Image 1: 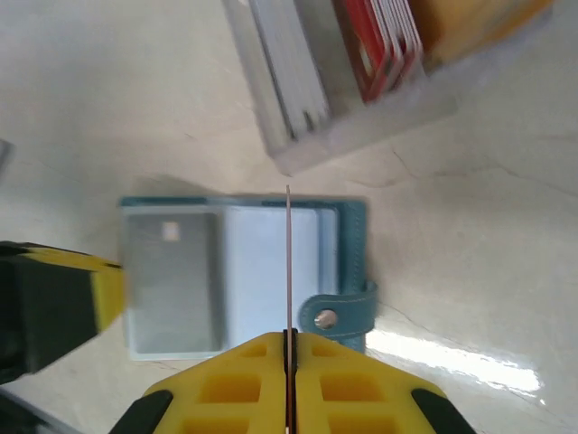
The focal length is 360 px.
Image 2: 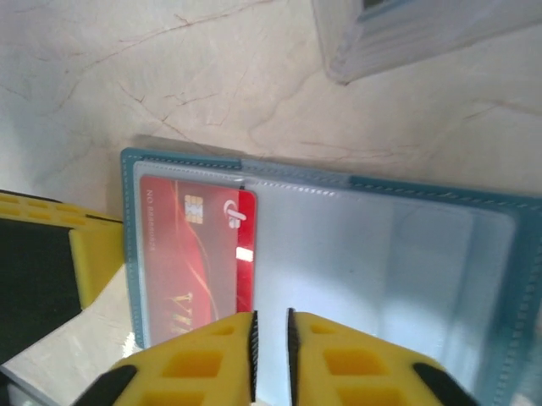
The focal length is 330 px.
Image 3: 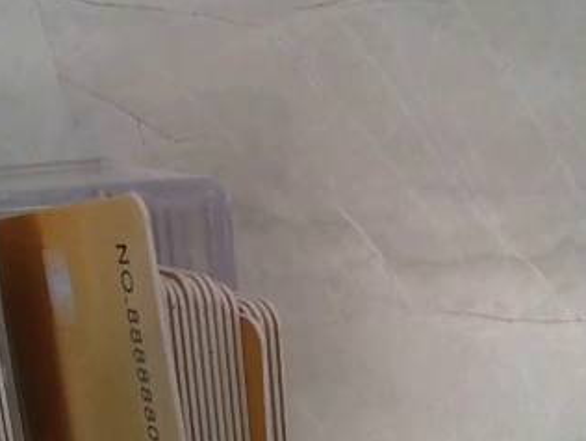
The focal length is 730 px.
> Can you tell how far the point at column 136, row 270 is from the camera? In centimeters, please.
about 7.9 cm
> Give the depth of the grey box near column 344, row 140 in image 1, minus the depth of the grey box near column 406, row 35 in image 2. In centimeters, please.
8.5 cm
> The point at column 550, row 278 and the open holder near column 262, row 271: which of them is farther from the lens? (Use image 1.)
the open holder near column 262, row 271
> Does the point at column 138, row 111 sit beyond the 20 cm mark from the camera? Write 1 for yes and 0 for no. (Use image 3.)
0
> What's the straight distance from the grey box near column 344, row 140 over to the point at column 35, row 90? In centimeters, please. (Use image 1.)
about 26.7 cm
